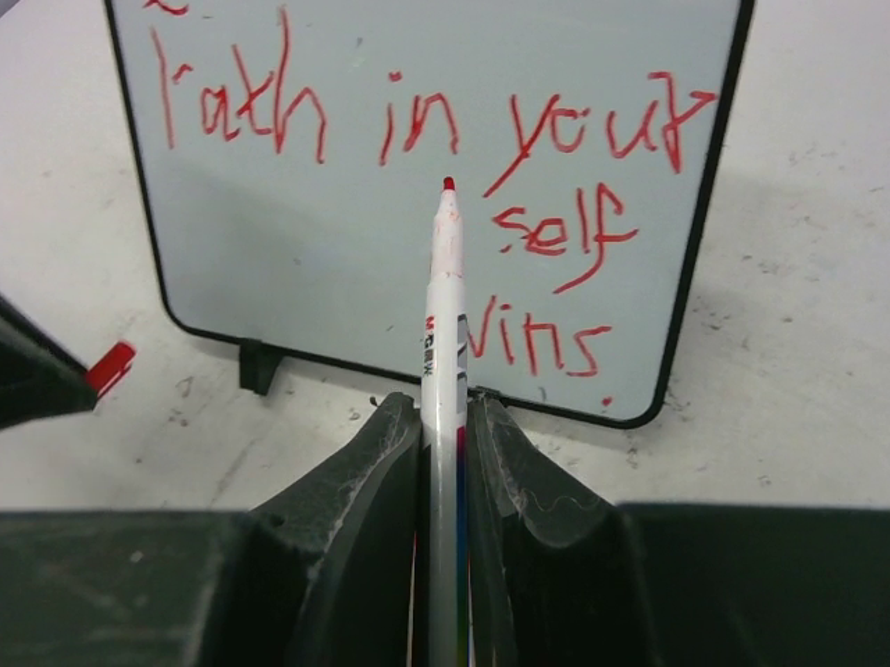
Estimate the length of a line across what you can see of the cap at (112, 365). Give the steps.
Physical span ≈ 2.7 cm
Endpoints: (92, 386), (132, 346)
Span in pixels = √((132 - 92)² + (386 - 346)²) = 57 px
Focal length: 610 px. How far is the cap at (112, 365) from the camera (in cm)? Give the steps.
Distance from the camera = focal length · physical span / span in pixels = 610 · 2.7 / 57 = 28.9 cm
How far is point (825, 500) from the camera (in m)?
0.30
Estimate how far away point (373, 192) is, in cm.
29.7
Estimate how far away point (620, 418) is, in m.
0.31
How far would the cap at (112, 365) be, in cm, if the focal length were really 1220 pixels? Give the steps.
Distance from the camera = focal length · physical span / span in pixels = 1220 · 2.7 / 57 = 57.8 cm
